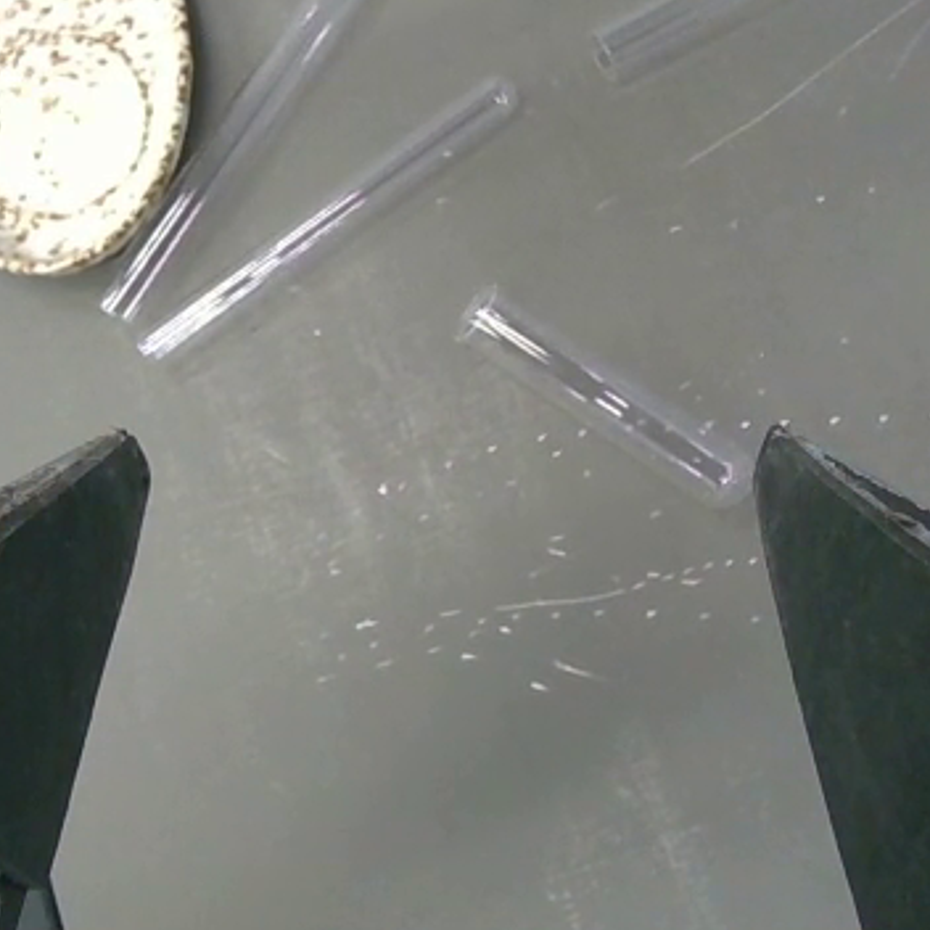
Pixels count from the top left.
1. Going sideways from the right border of the picture to the round speckled disc at (27, 17), would the path cross the test tube at (630, 48)'s horizontal position?
Yes
2. Reading across the image the way English is read, which one comes earlier, the round speckled disc at (27, 17) or the test tube at (630, 48)?
The round speckled disc
